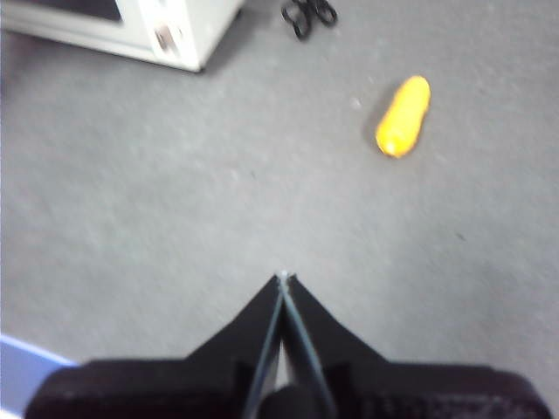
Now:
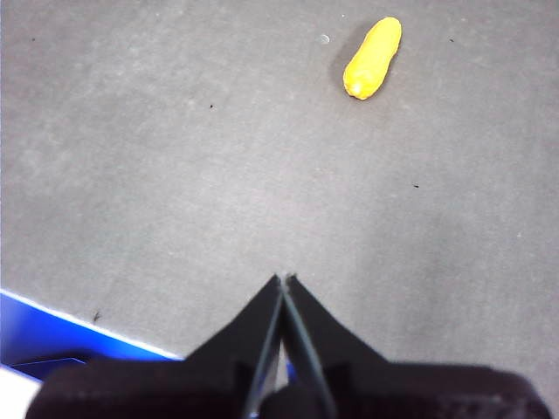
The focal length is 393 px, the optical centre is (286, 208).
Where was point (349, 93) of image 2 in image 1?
[384, 152]
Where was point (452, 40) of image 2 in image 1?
[481, 92]
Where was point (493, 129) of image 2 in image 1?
[535, 174]
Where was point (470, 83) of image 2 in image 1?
[505, 130]
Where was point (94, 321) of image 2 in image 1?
hidden
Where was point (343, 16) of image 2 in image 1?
[371, 81]
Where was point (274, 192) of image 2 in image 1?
[317, 252]
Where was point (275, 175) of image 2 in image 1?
[317, 235]
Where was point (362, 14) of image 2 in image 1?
[389, 77]
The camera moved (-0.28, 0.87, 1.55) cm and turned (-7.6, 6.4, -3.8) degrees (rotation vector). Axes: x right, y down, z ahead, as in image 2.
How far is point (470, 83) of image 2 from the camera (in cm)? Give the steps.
In image 1: (505, 130)
Lens distortion: small
With the camera's turn undone = (505, 130) rotated by (7.6, -6.4, 3.8) degrees = (463, 93)
Parallax in y = 93 − 83 = 10 px
Pixels from centre = 93 − 208 = -115 px
Depth = (focal length × move down − pixels from centre × move ahead) ÷ parallax = (393 × 0.87 − (-115) × 1.55) ÷ 10 = (341.91 − (-178.25)) ÷ 10 = 520.16 ÷ 10 = 52.0 cm
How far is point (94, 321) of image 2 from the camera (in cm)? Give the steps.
In image 1: hidden, so can't triangulate
Depth by eye ≈ 34.2 cm
